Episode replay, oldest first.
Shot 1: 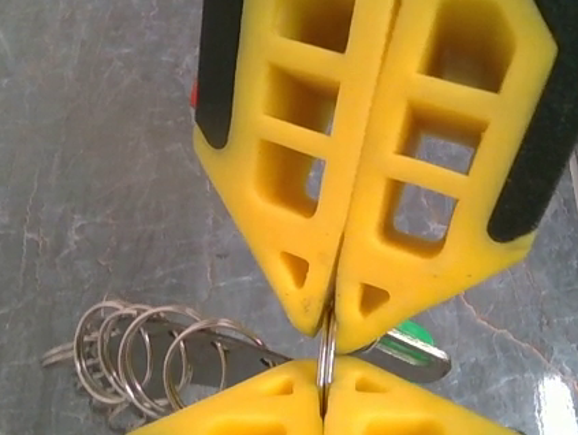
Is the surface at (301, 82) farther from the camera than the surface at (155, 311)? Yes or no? no
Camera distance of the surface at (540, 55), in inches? It's roughly 2.4 in from the lens.
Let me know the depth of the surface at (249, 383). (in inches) 3.3 in from the camera.
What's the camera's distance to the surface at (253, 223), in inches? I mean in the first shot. The depth is 3.4 in.
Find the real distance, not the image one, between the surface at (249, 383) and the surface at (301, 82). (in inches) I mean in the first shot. 1.8 in
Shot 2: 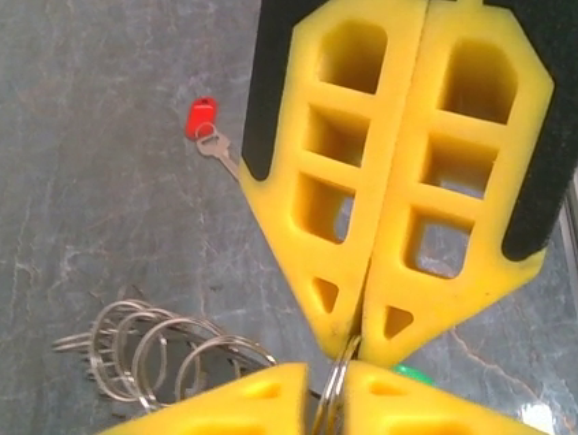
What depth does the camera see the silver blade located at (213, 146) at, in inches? The camera is 16.8 in from the silver blade located at (213, 146).
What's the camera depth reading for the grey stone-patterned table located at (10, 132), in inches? Close to 17.3 in.
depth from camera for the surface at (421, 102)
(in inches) Looks like 3.1 in.
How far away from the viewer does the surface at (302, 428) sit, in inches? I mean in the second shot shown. Its depth is about 3.0 in.
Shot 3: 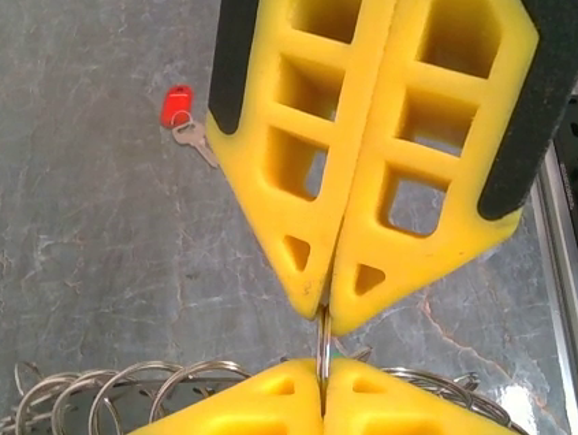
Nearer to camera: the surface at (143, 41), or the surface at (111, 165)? Closer: the surface at (111, 165)
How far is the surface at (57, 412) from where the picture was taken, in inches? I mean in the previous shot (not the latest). 12.1 in, roughly.
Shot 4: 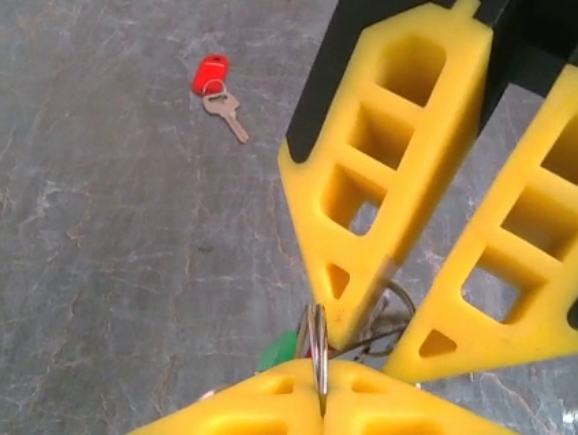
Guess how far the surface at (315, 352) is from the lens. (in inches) Looks like 3.5 in.
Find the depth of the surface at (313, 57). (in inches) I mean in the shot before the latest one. The depth is 3.0 in.
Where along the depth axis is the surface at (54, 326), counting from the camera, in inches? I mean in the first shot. The camera is 12.9 in from the surface at (54, 326).
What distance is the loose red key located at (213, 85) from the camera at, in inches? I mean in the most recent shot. The loose red key located at (213, 85) sits about 16.0 in away.
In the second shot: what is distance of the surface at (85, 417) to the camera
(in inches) Estimated at 12.0 in.
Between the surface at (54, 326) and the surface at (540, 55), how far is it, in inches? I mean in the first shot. Straight line: 12.8 in.
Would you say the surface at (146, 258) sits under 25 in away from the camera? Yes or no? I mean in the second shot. yes
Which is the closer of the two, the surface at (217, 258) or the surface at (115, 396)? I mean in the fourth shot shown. The surface at (115, 396), by the look of it.
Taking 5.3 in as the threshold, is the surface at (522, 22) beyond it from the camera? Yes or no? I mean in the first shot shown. no
